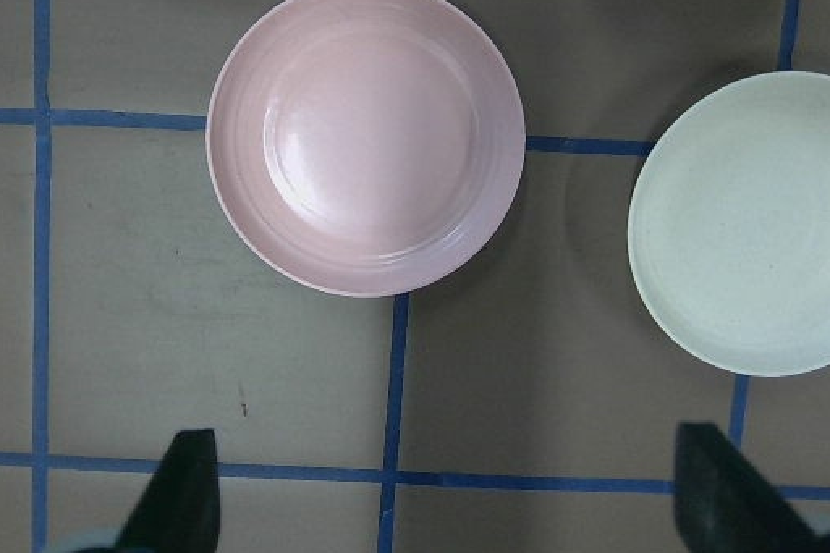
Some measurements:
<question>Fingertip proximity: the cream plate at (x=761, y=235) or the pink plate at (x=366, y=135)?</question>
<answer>pink plate</answer>
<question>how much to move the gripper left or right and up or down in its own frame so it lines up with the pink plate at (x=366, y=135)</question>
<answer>24 mm to the left, then 48 mm up</answer>
